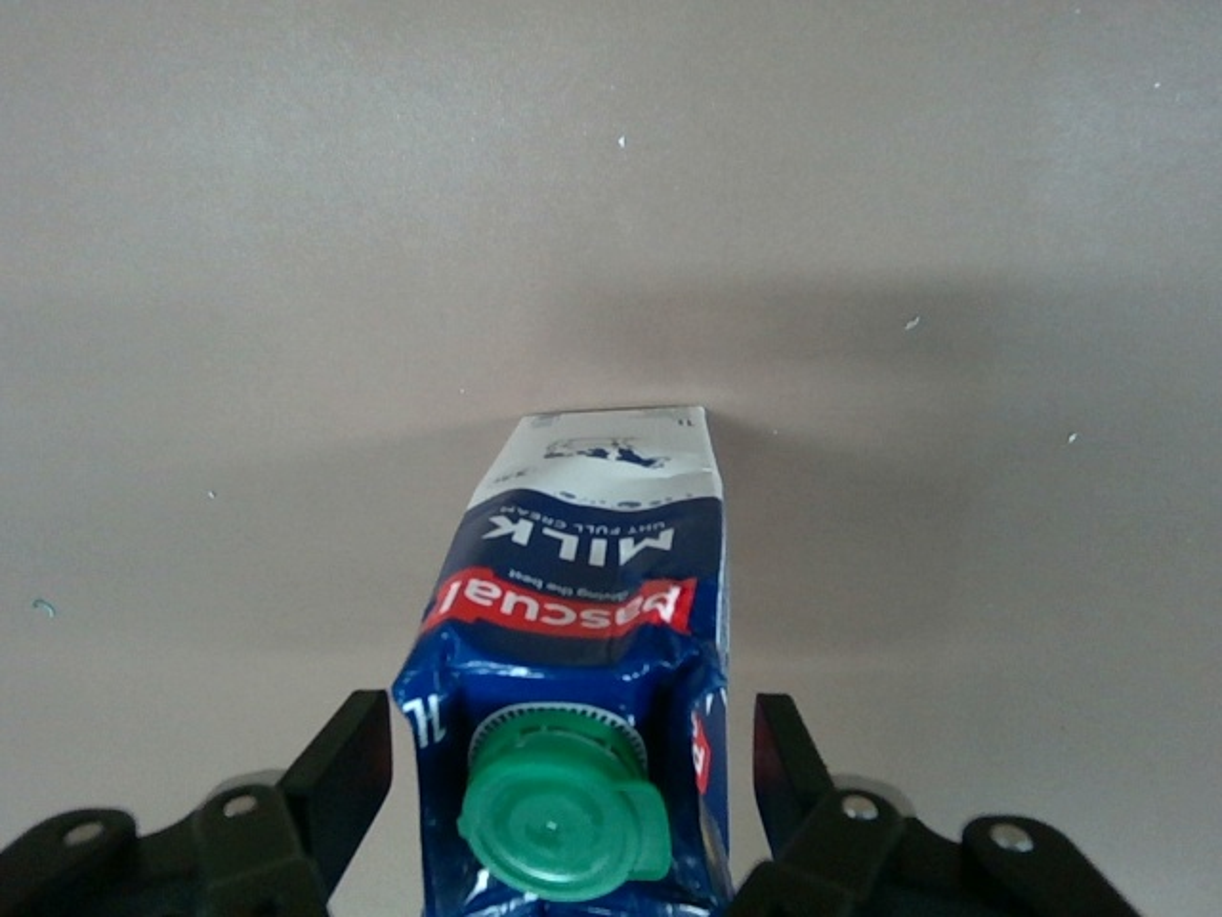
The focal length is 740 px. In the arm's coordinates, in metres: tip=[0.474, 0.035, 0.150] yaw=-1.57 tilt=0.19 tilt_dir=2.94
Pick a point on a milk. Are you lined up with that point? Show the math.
Milk: pixel (573, 574)
Going straight down, the gripper lands at: (570, 746)
Offset right in the image ≈ 0.001 m
Offset up in the image ≈ 0.038 m
Image right, in the arm's axes = (cos(yaw), sin(yaw)) = (cos(-1.57), sin(-1.57)) = (0.001, -1.000)
Image up, in the arm's axes = (-sin(yaw), cos(yaw)) = (1.000, 0.001)
Move = offset right × image right + offset up × image up = 0.001 × (0.001, -1.000) + 0.038 × (1.000, 0.001) = (0.038, -0.001) m
New position = tip + move = (0.474, 0.035) + (0.038, -0.001) = (0.512, 0.034) m
Distance to move = √(0.038² + (-0.001)²) = 0.038 m
Lined up (within 0.02 m)? 0.038 ≥ 0.02, so no
